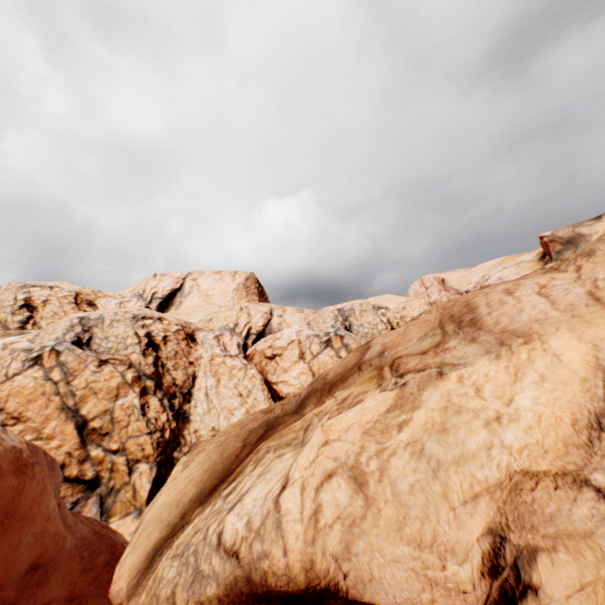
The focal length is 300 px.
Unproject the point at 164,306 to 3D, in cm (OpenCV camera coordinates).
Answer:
(-3257, 101, 7162)

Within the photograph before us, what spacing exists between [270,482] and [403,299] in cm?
5446

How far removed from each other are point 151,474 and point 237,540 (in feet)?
80.2

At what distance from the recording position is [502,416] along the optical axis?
3.94 meters

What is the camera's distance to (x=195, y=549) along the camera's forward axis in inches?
208

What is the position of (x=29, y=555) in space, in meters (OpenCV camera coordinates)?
(-6.27, 5.82, 6.96)

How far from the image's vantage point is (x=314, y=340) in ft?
124

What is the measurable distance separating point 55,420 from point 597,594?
30.3m

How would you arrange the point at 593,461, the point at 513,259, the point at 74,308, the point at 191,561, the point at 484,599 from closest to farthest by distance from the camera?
the point at 484,599, the point at 593,461, the point at 191,561, the point at 513,259, the point at 74,308

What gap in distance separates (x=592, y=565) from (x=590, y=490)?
0.80 metres

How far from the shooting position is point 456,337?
22.9ft

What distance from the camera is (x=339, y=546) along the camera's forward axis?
3.46m

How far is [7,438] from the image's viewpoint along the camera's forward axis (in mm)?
7914

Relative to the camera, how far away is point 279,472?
5.58 m

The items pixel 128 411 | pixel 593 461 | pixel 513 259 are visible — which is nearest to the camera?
pixel 593 461

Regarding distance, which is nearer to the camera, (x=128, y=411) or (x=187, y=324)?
(x=128, y=411)

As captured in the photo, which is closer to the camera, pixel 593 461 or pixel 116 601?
pixel 593 461

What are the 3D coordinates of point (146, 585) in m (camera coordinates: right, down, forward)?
(-2.79, 5.05, 5.39)

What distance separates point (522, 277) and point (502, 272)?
106 feet

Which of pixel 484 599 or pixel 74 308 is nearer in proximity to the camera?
pixel 484 599

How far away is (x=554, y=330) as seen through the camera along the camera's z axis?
5.18m

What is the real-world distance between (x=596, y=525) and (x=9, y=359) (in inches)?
1327

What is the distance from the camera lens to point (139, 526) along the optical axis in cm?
702
